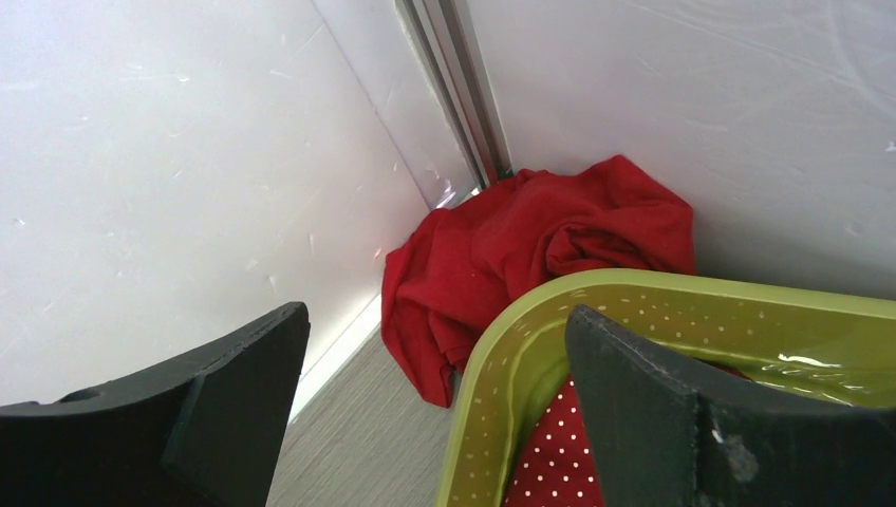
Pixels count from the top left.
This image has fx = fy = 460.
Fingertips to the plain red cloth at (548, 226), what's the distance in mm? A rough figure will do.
166 mm
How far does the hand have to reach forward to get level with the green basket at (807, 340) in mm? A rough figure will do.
34 mm
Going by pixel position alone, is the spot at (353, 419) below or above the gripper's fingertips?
Below
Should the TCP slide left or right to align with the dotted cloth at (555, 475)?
Right
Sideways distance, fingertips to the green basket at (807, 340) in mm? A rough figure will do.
Right: 190 mm
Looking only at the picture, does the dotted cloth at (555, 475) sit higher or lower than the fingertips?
Lower
